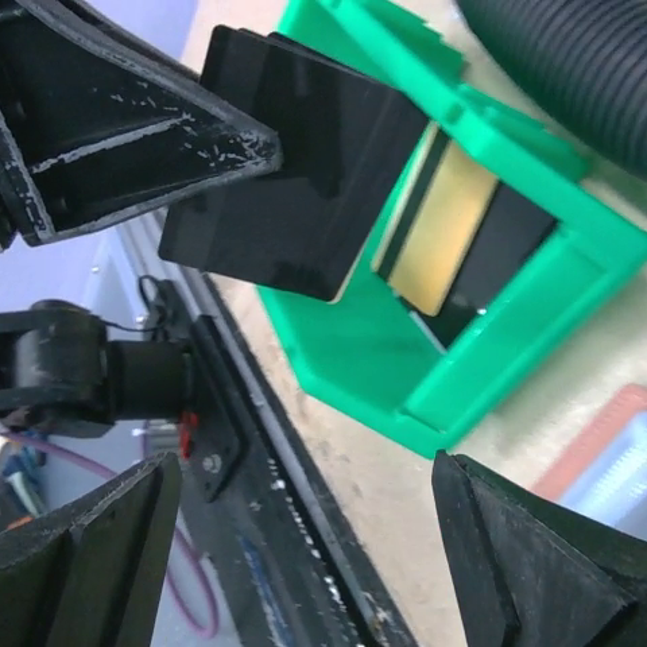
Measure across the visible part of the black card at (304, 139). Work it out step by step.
Physical size ~ 8.4 cm
Endpoints: (267, 284), (325, 58)
Size in the image = sqrt((325 - 267)**2 + (284 - 58)**2) = 233 px
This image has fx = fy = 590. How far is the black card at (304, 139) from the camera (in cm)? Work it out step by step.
Depth = focal length * physical size / size in the image = 590 * 8.4 / 233 = 21.3 cm
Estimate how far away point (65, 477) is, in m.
0.74
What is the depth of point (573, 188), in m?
0.18
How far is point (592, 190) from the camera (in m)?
0.23
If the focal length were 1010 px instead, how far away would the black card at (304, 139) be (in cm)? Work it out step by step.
Depth = focal length * physical size / size in the image = 1010 * 8.4 / 233 = 36.4 cm
